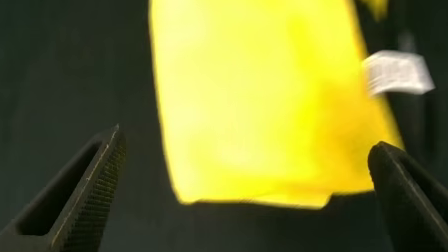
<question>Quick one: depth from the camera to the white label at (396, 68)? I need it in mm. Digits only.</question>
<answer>220</answer>
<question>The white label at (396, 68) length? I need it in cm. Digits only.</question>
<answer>4.2</answer>
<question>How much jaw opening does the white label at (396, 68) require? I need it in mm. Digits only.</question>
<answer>27</answer>
